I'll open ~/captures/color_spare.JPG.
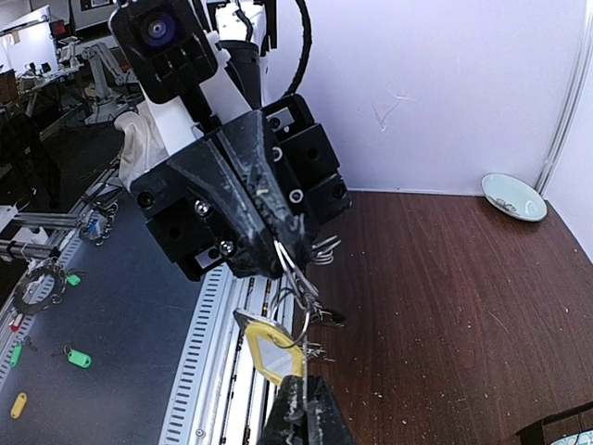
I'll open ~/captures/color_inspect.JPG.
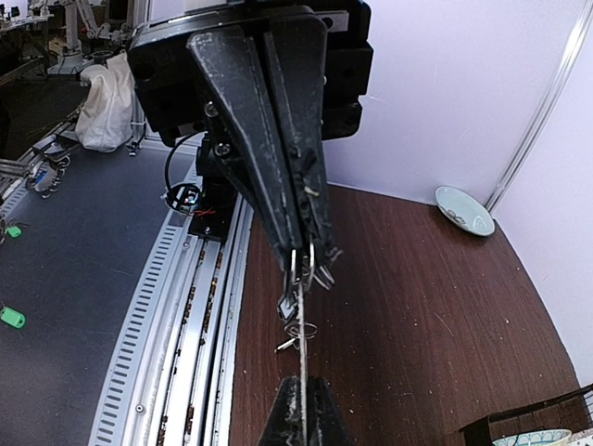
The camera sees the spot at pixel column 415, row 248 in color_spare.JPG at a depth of 57.9 centimeters.
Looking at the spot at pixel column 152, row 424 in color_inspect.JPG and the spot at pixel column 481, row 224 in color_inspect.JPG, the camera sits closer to the spot at pixel column 152, row 424 in color_inspect.JPG.
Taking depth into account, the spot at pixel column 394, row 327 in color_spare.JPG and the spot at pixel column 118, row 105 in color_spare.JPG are 126.3 centimeters apart.
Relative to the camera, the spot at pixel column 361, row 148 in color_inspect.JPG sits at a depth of 76.4 centimeters.
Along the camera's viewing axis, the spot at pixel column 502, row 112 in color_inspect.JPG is 68.2 centimeters out.
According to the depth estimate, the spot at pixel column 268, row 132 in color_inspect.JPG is 8.1 centimeters from the camera.
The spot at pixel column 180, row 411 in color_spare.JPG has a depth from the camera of 34.5 centimeters.
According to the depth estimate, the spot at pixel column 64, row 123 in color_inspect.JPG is 69.0 centimeters from the camera.
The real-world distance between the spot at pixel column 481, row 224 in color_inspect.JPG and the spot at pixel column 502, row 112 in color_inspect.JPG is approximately 30.6 centimeters.
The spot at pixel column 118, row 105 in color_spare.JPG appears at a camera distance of 108.3 centimeters.
